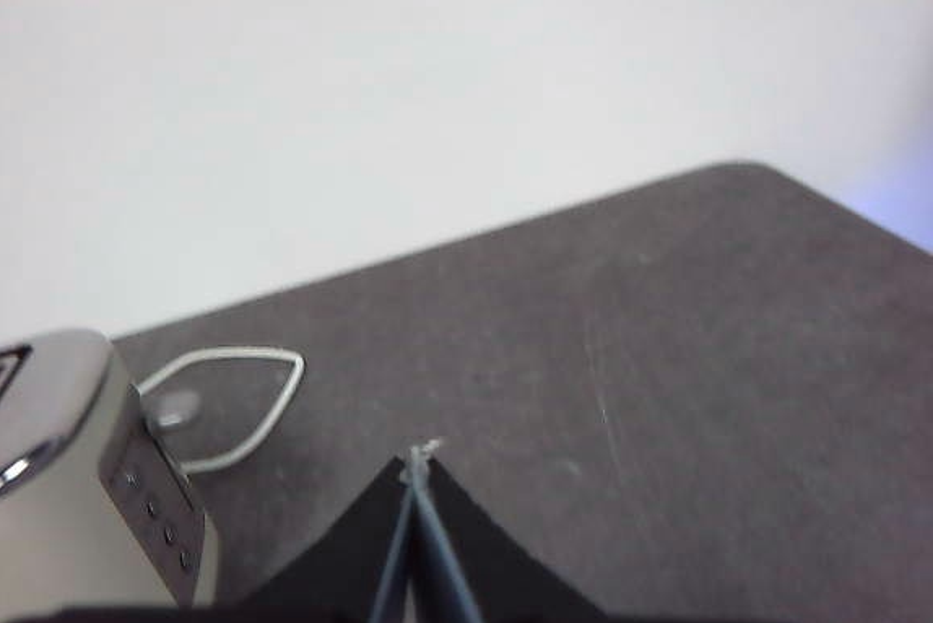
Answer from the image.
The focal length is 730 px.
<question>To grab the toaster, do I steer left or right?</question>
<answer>From what I can see, left.</answer>
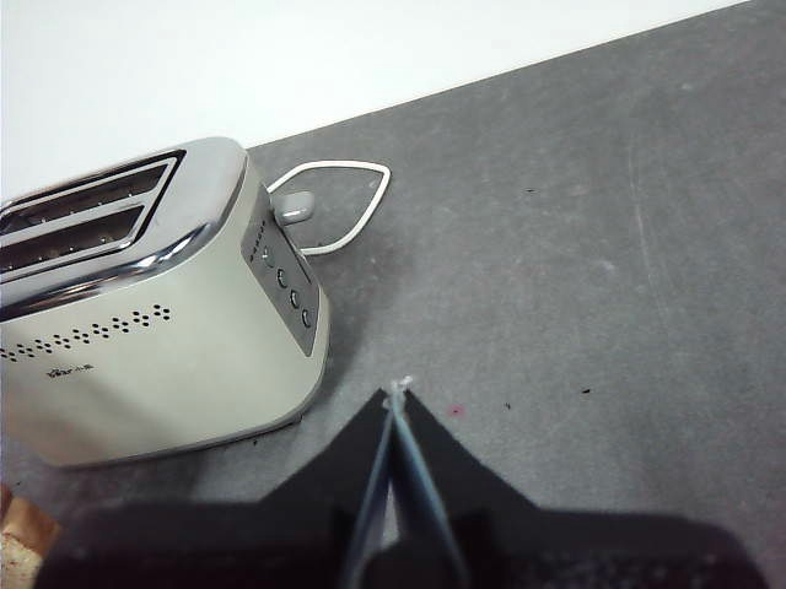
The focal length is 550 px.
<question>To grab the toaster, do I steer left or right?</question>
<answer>From what I can see, left.</answer>
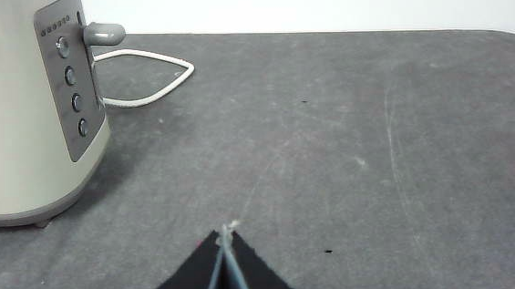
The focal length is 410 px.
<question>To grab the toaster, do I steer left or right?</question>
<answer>From what I can see, left.</answer>
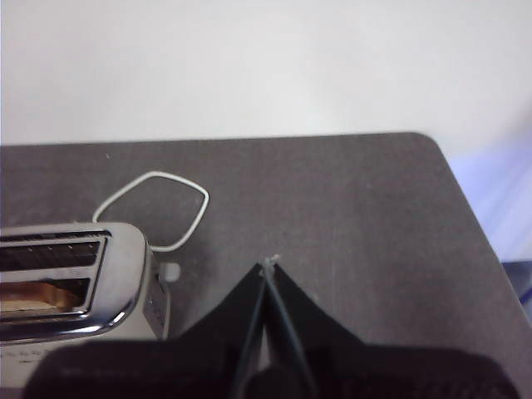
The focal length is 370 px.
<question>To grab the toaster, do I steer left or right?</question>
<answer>From what I can see, left.</answer>
